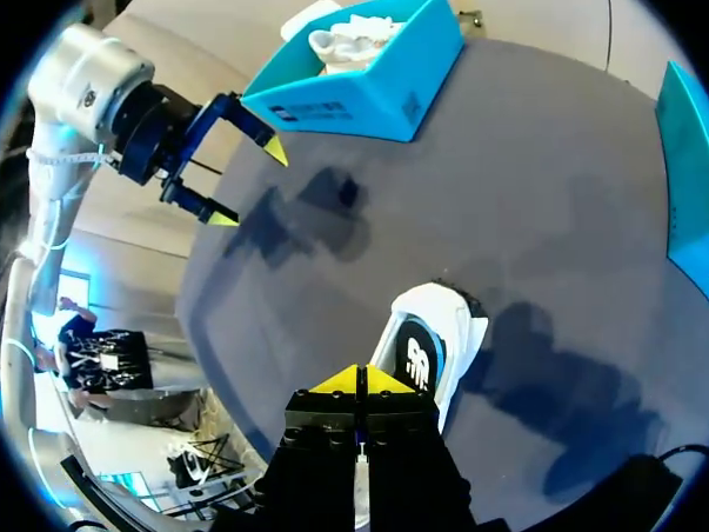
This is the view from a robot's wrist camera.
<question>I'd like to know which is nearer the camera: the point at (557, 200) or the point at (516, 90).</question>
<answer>That's the point at (557, 200).</answer>
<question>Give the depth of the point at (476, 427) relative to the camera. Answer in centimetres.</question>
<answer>21 cm or so.</answer>
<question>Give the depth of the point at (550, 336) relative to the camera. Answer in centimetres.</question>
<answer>Close to 19 cm.</answer>
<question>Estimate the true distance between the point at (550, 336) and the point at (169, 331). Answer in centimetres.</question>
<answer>approx 222 cm</answer>
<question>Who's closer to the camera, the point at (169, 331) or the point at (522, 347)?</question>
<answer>The point at (522, 347), I think.</answer>
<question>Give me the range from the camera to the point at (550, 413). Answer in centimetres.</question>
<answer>About 17 cm from the camera.</answer>
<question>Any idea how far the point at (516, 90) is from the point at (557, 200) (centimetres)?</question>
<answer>About 20 cm.</answer>
